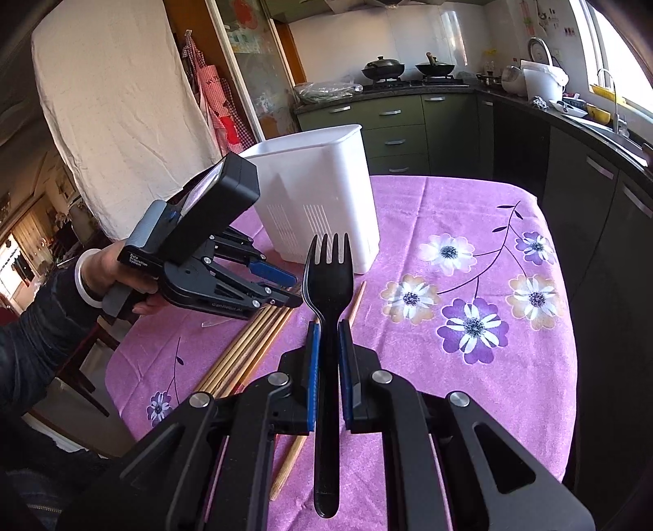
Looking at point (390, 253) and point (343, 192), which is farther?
point (390, 253)

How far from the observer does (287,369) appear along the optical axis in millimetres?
91

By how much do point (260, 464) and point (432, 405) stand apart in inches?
2.19

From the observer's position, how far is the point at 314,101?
1.504 meters

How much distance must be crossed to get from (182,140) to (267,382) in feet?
4.479

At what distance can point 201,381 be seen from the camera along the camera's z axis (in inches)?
9.21

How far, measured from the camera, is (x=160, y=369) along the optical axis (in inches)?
10.29

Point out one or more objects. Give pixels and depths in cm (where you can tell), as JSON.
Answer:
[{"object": "holder", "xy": [323, 196], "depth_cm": 22.9}, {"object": "floral cloth", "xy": [509, 388], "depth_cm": 14.8}, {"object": "black plastic fork", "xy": [329, 277], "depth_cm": 14.5}, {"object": "white cloth", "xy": [114, 122]}]

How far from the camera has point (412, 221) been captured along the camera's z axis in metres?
0.340

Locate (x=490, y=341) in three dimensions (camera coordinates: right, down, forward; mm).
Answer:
(150, 65, 184)

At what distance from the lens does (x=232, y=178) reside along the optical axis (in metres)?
0.143

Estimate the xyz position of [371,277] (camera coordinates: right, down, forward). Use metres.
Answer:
(0.053, 0.009, 0.284)

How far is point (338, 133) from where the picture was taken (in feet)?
0.753

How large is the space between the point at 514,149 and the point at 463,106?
0.577 meters

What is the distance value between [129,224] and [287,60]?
1650mm

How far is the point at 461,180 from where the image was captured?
0.391m

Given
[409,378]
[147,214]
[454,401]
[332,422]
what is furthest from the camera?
[409,378]

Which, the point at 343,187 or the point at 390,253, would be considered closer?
the point at 343,187
